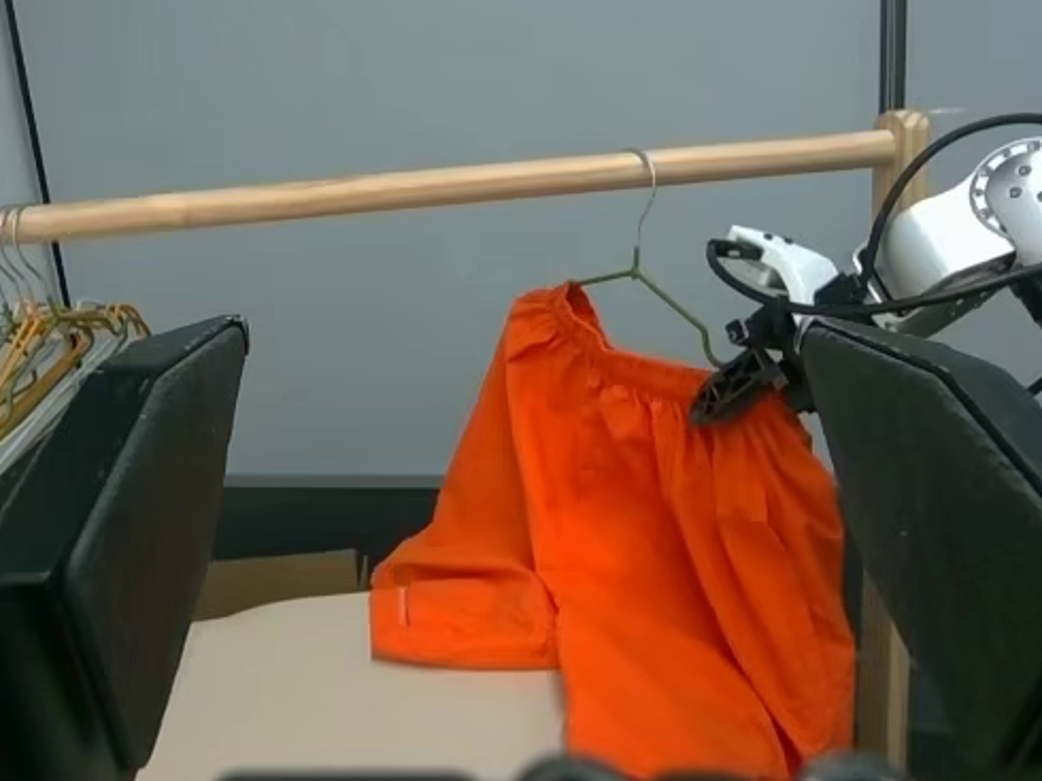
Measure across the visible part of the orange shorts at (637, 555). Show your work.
Actual size ≈ 33.7 cm
Endpoints: (454, 460), (854, 668)
Apparent size = √((854 - 454)² + (668 - 460)²) = 451 px
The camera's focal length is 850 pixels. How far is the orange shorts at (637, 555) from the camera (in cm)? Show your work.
Distance = focal length × actual size / apparent size = 850 × 33.7 / 451 = 63.5 cm
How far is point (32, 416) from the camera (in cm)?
61.8
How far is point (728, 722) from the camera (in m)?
0.479
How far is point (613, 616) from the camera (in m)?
0.552
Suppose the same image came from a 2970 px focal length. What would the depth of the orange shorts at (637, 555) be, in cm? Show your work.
Distance = focal length × actual size / apparent size = 2970 × 33.7 / 451 = 221.9 cm
